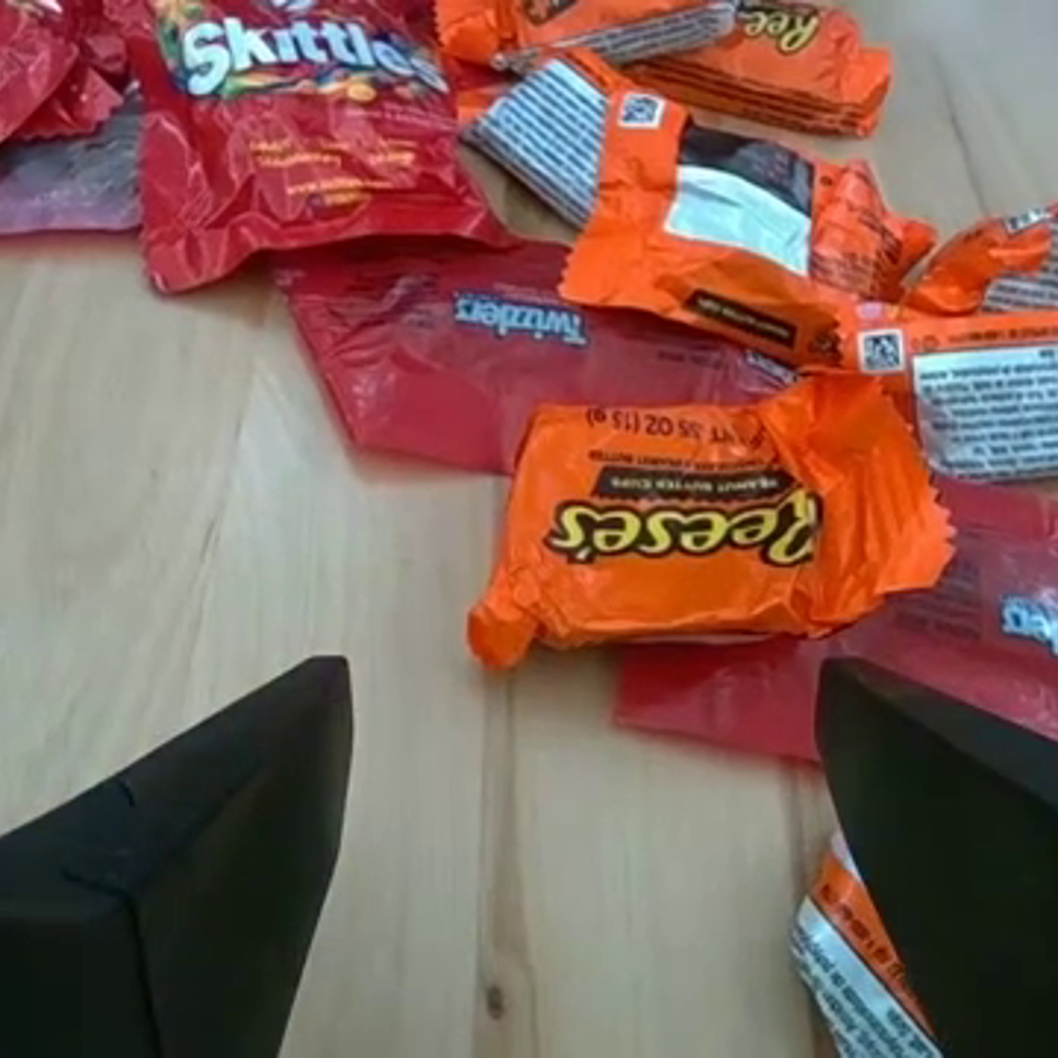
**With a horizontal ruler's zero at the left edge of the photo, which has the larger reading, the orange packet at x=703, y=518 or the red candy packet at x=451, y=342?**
the orange packet

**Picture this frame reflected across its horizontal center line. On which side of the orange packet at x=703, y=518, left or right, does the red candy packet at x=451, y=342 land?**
left

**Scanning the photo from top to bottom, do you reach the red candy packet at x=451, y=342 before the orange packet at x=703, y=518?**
yes

